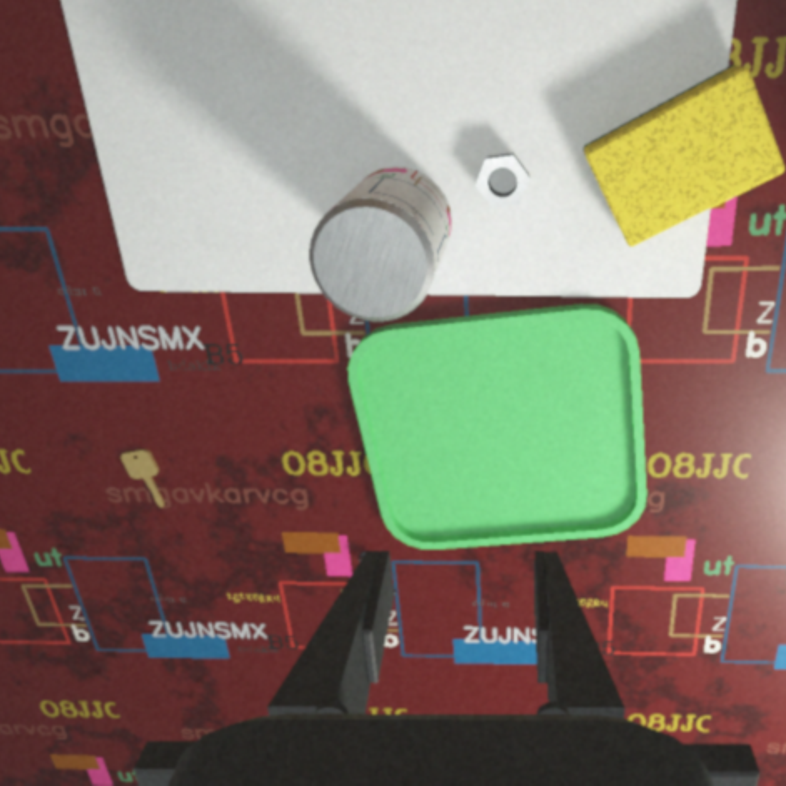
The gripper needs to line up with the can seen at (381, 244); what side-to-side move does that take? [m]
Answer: Left: 0.062 metres.
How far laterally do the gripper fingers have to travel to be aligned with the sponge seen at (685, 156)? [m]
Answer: Right: 0.123 metres.
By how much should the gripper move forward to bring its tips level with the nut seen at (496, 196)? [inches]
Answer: ~14.7 inches.
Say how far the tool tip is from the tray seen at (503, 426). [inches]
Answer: ~16.8 inches.
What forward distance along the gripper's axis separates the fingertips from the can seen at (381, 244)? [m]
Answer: ~0.280 metres.
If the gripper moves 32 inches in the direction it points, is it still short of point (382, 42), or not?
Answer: No.
